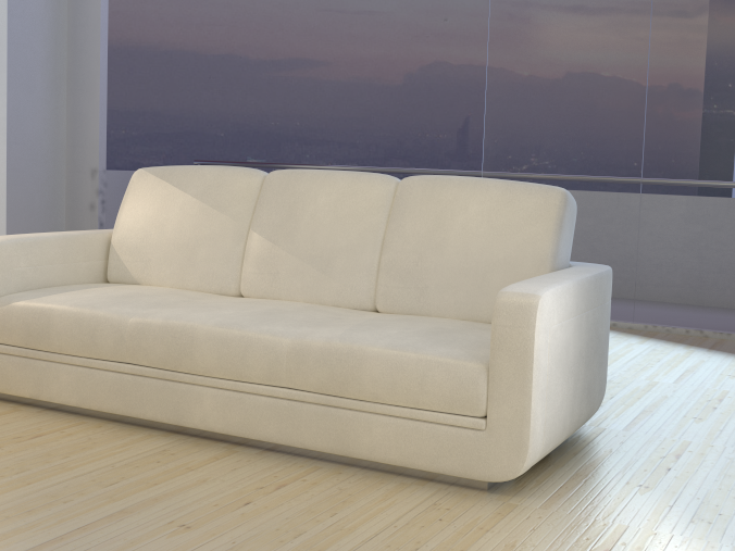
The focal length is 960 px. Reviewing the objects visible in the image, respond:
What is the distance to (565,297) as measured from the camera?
107 inches

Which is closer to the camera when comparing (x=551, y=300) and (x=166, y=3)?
(x=551, y=300)

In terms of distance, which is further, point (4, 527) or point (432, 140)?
point (432, 140)

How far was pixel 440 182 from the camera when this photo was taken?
3363mm

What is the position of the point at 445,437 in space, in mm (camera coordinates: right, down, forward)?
(216, 448, 2671)

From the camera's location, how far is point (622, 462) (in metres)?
2.94

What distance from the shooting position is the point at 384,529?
2359mm

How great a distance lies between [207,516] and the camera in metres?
2.43

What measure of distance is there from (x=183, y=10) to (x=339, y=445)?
8702 mm

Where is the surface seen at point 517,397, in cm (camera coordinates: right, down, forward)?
(40, 32, 256)

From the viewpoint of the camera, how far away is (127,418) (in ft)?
10.7

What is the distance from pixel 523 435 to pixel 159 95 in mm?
8873

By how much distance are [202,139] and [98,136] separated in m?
3.49

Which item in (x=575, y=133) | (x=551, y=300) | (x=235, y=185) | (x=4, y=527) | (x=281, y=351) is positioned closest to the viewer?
(x=4, y=527)

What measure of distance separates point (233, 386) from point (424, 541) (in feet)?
3.11

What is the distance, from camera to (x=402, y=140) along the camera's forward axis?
443 inches

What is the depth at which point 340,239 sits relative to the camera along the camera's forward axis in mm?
3459

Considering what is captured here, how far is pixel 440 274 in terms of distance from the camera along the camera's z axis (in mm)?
3249

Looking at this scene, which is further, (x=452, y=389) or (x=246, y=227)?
(x=246, y=227)

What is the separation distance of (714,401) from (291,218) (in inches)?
71.7

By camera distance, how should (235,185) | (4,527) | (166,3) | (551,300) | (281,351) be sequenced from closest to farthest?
(4,527)
(551,300)
(281,351)
(235,185)
(166,3)

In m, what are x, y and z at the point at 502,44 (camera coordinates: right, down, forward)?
(0.82, -1.41, 5.80)

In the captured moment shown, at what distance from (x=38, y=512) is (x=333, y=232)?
144 centimetres
